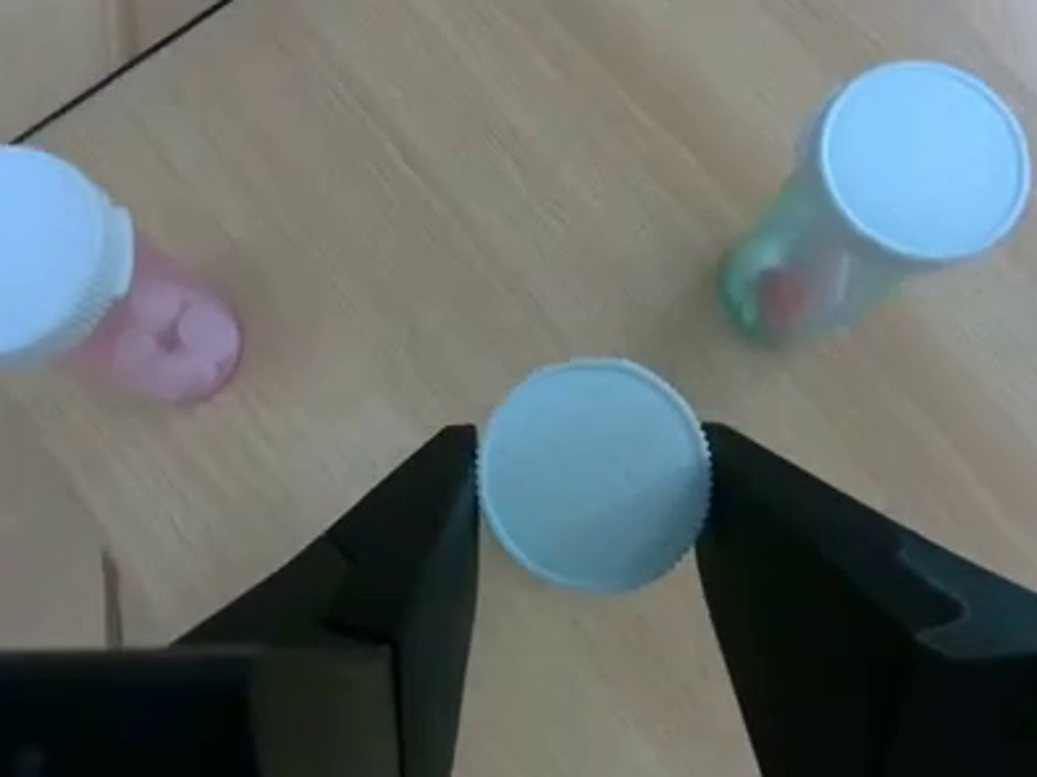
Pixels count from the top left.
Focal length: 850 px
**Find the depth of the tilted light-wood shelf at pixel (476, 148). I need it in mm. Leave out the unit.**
167

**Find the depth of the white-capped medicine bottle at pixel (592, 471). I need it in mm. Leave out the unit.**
91

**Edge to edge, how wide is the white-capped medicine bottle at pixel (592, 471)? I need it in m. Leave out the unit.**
0.025

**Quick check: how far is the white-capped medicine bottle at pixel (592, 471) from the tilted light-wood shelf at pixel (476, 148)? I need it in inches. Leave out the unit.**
3.6

